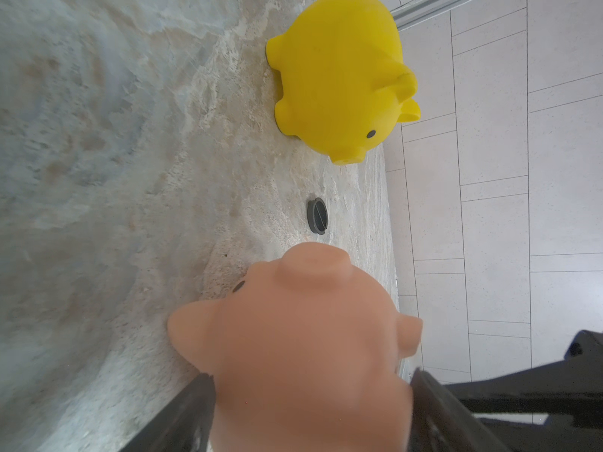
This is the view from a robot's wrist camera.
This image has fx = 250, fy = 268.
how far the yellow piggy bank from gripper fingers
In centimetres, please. 18.1 cm
